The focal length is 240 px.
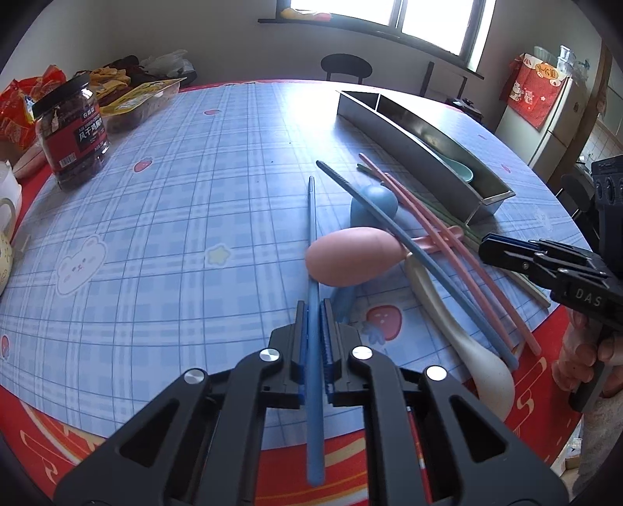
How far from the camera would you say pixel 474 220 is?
0.209m

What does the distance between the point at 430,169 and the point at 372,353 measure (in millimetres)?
217

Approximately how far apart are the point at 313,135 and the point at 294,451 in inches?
12.31

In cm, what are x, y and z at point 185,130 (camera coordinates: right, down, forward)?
(-17.7, -16.7, 27.2)

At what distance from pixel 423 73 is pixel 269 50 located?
0.959 metres

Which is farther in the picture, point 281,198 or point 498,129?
point 498,129

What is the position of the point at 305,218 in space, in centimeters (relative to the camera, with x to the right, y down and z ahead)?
(-0.5, -2.4, 18.7)

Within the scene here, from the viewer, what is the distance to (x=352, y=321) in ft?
0.459

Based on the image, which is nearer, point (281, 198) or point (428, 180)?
point (281, 198)

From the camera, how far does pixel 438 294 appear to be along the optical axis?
0.149 meters

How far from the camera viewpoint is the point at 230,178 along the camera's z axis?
0.210 meters

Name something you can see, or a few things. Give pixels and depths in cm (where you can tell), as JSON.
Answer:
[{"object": "snack jar", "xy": [74, 132]}, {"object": "bench", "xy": [164, 218], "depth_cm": 17.2}, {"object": "pink spoon", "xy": [351, 261], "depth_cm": 13.0}, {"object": "cream spoon", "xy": [460, 331], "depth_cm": 13.3}, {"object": "blue spoon", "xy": [372, 204], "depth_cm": 16.7}]

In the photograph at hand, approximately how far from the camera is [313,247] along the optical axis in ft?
0.451

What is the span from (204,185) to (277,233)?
0.299 feet

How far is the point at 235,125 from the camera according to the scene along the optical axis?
0.285 meters

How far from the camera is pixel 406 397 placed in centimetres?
6.4

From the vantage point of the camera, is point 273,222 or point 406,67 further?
point 406,67

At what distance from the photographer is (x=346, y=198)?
0.685ft
